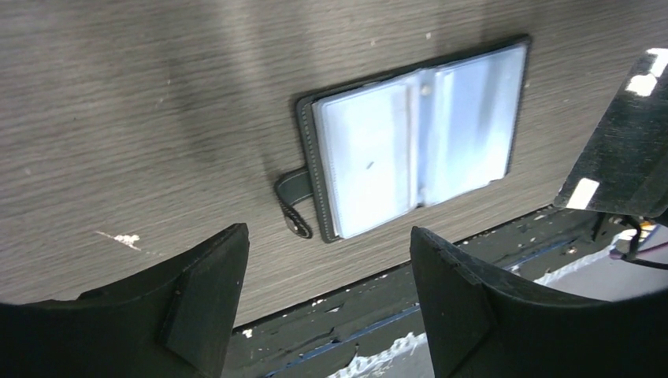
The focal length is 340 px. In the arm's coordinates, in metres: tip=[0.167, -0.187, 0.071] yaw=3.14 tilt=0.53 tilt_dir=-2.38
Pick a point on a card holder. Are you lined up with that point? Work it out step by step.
Card holder: pixel (406, 131)
Going straight down, the gripper lands at: (288, 175)
Gap right in the picture ≈ 0.073 m
Gap up in the picture ≈ 0.019 m
Picture right, in the arm's axes = (cos(yaw), sin(yaw)) = (cos(3.14), sin(3.14)) = (-1.000, 0.002)
Picture up, in the arm's axes = (-sin(yaw), cos(yaw)) = (-0.002, -1.000)
Move = gap right × picture right + gap up × picture up = 0.073 × (-1.000, 0.002) + 0.019 × (-0.002, -1.000) = (-0.073, -0.019) m
New position = tip + move = (0.167, -0.187) + (-0.073, -0.019) = (0.094, -0.206) m
Length of the move = √((-0.073)² + (-0.019)²) = 0.075 m
Lined up (within 0.02 m)? 0.075 ≥ 0.02, so no
